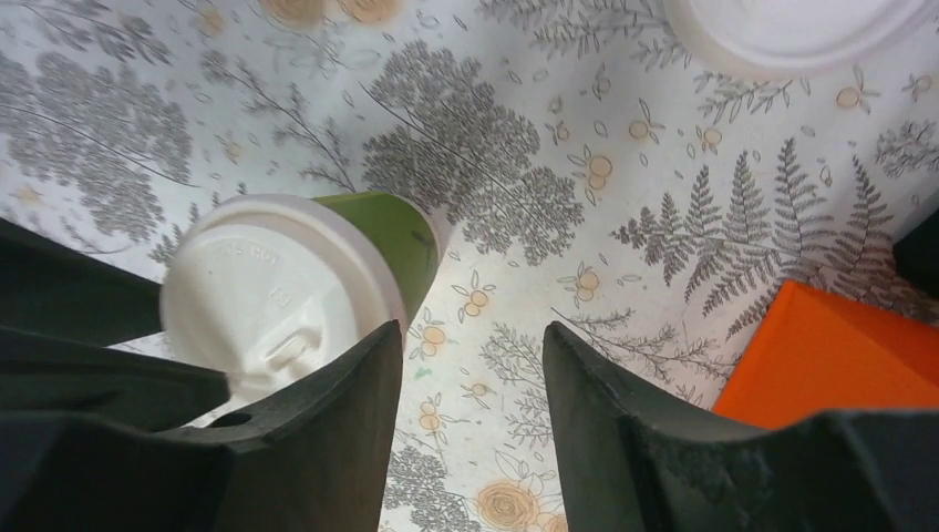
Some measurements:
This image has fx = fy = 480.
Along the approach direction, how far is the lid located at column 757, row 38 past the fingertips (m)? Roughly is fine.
0.10 metres
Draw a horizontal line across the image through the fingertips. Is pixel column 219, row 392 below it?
yes
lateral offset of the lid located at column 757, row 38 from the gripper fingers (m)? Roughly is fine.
right by 0.11 metres
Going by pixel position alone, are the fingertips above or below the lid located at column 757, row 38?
below
